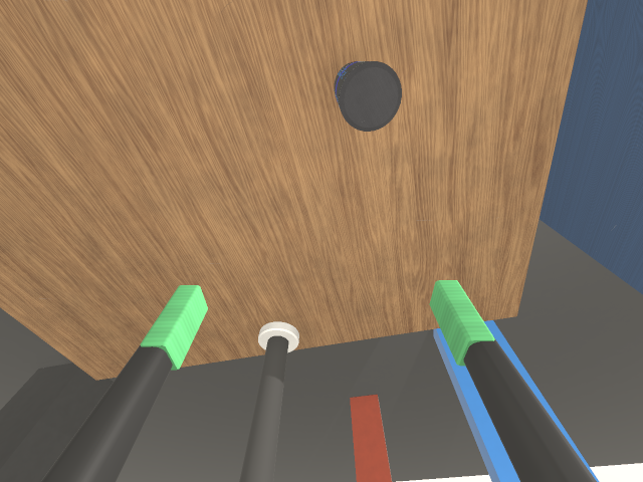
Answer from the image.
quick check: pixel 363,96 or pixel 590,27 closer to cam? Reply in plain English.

Pixel 363,96.

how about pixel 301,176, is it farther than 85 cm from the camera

No.

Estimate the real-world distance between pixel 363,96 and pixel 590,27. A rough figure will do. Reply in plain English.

They're about 68 cm apart.

